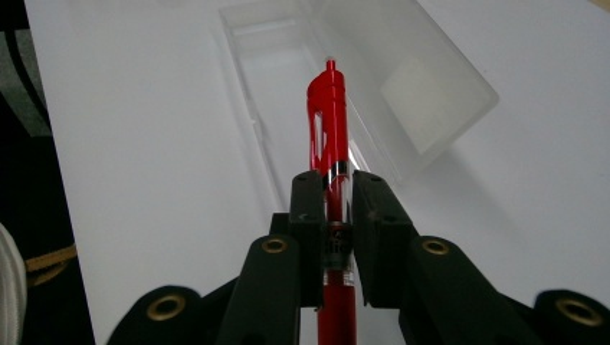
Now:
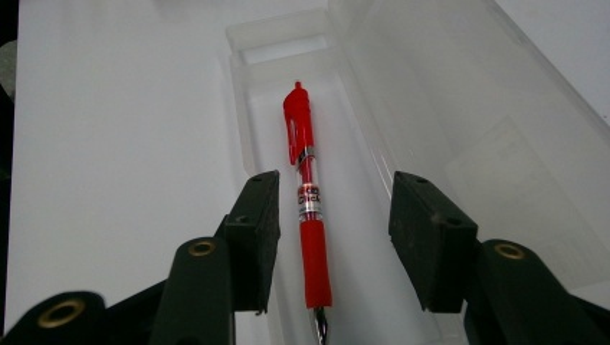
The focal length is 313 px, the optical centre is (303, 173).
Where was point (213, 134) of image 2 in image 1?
[215, 85]
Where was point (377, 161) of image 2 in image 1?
hidden
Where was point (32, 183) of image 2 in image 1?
[69, 123]
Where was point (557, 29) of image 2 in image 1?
[457, 17]
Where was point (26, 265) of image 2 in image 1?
[78, 177]
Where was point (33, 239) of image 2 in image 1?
[79, 160]
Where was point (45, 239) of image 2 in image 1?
[89, 160]
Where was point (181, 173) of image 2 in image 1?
[193, 112]
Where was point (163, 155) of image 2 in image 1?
[176, 101]
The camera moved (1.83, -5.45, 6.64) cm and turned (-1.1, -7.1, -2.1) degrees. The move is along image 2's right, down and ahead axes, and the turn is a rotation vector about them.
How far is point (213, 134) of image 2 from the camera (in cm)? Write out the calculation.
Same point in image 1: (215, 85)
Lens distortion: small
Without the rotation = (215, 85) rotated by (1.1, 7.1, 2.1) degrees = (259, 78)
Shift in y = 78 - 134 = -56 px
Pixels from centre = 78 - 173 = -95 px
Depth = (focal length · move down - pixels from centre · move ahead) / shift = (313 · (-5.45) - (-95) · 6.64) / (-56) = (-1705.85 - (-630.8)) / (-56) = -1075.05 / (-56) = 19.2 cm
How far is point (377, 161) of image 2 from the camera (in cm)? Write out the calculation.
Same point in image 1: hidden, so can't triangulate
Estimated depth ≈ 17.5 cm
